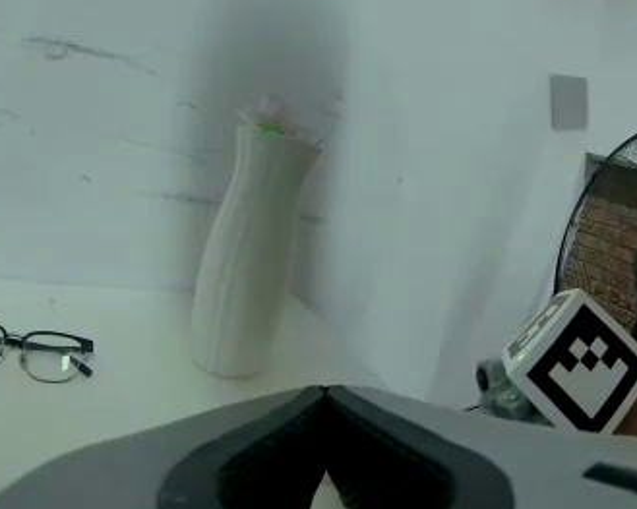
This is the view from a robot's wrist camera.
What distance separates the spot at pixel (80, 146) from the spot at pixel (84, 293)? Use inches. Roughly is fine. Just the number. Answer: 7
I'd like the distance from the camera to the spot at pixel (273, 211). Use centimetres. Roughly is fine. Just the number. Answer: 25
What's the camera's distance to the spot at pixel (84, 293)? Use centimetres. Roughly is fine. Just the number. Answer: 31
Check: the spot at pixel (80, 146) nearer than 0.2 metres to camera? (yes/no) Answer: no
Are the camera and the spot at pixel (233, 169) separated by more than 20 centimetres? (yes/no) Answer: yes
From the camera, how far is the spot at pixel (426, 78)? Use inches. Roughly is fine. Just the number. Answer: 21
